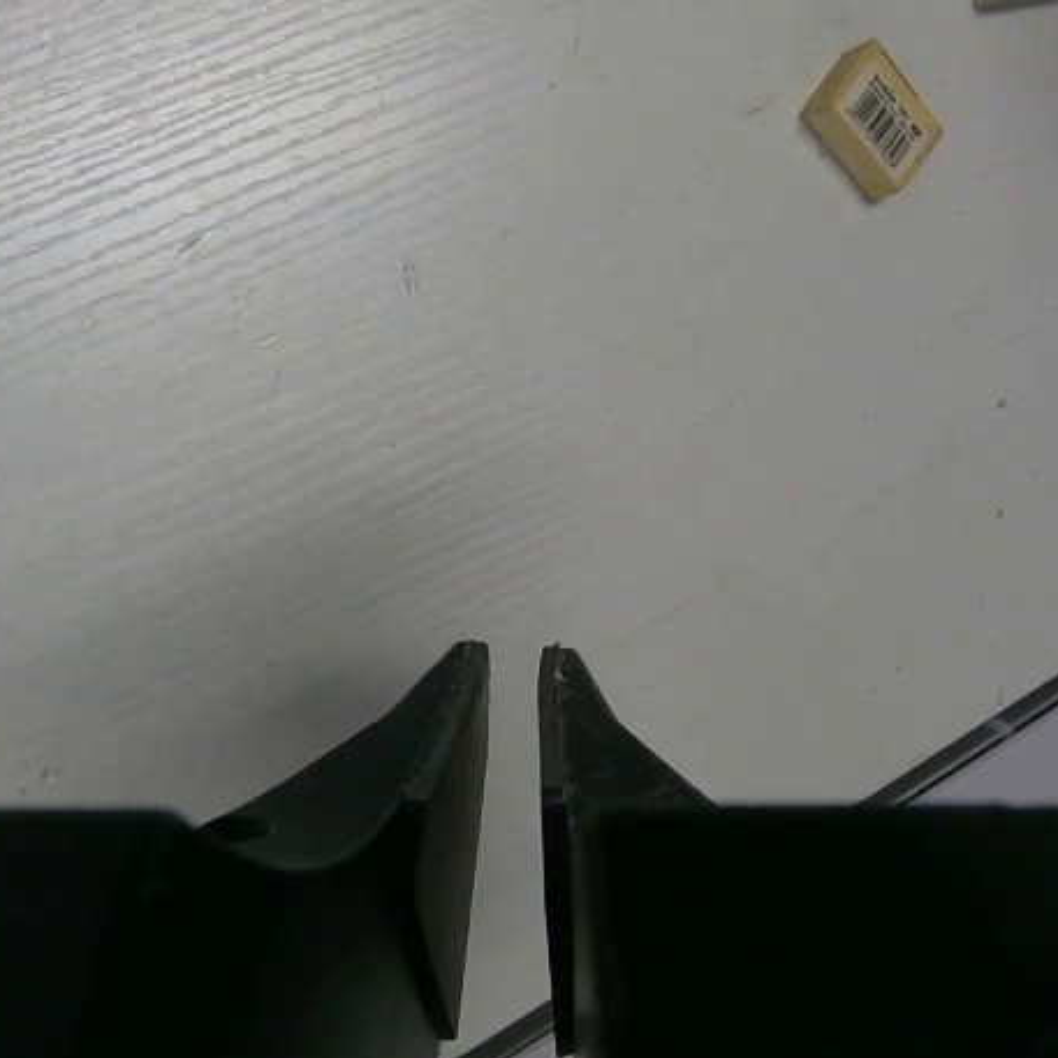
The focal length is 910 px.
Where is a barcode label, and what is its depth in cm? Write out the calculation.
Location: (878, 114)
Endpoints: (859, 88), (908, 152)
Apparent size = √((908 − 859)² + (152 − 88)²) = 81 px
Actual size ≈ 2.2 cm
Depth = focal length × actual size / apparent size = 910 × 2.2 / 81 = 24.7 cm
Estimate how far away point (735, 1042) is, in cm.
2.9
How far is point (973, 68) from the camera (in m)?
0.26
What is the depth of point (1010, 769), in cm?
31.5
